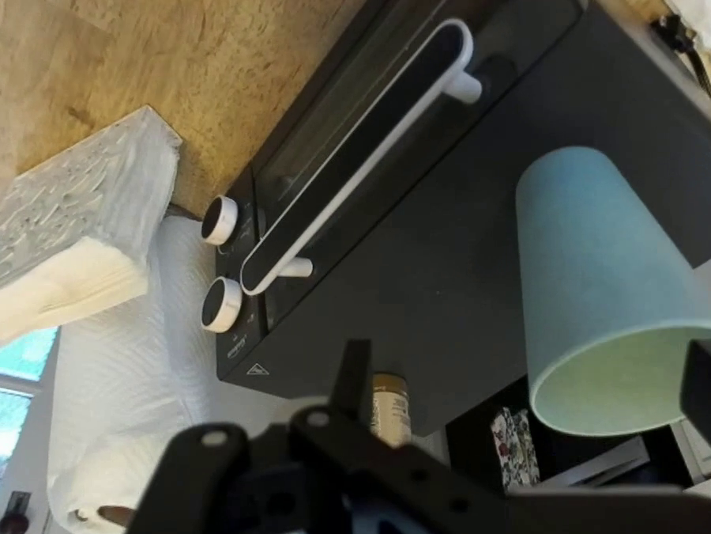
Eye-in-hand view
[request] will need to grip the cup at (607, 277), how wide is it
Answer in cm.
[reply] 8.0 cm
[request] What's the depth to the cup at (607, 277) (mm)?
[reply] 232 mm
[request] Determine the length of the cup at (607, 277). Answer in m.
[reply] 0.128 m
